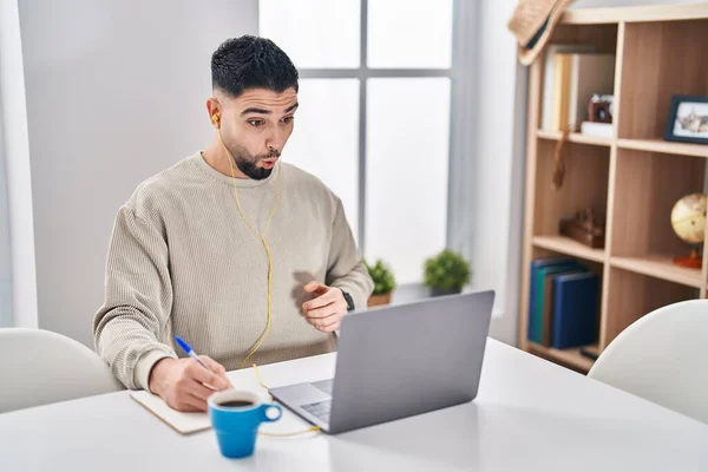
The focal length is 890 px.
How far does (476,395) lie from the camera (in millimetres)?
1544

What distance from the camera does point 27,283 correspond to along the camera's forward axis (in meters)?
2.50

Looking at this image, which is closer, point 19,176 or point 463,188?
point 19,176

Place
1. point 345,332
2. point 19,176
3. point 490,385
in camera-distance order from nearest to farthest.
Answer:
point 345,332 → point 490,385 → point 19,176

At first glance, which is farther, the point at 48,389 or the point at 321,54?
the point at 321,54

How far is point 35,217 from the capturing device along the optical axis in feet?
8.13

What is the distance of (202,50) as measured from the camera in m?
2.63

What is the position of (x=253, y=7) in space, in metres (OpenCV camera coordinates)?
(-0.31, -0.69, 2.70)

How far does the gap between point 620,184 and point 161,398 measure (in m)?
1.95

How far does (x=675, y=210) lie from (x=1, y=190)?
2.04m

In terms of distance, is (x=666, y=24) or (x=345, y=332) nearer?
(x=345, y=332)

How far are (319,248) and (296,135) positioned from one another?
119cm

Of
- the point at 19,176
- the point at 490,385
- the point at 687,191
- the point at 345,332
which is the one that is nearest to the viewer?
the point at 345,332

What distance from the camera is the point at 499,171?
11.1ft

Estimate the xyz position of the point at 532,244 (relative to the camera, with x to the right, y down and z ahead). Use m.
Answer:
(0.67, 0.03, 3.35)

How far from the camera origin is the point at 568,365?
3318 millimetres

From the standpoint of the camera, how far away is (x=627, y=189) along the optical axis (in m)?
2.98

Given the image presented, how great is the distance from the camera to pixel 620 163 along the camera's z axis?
2.95m

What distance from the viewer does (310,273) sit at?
6.59ft

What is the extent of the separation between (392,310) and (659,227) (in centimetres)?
199

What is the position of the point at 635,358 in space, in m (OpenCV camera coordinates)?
(0.56, 0.24, 1.78)

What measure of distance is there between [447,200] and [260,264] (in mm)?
1738

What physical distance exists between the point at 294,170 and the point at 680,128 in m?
1.38
